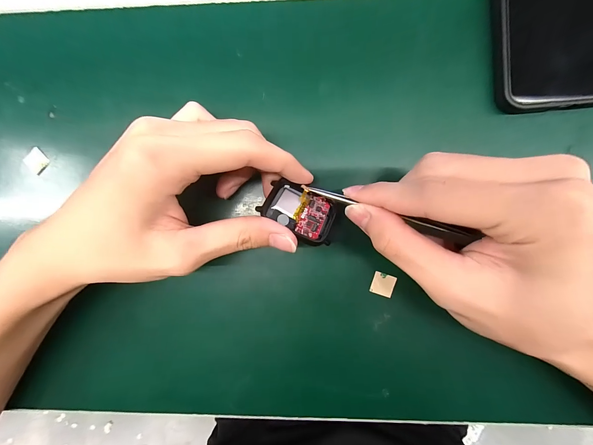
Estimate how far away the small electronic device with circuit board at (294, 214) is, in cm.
16.1
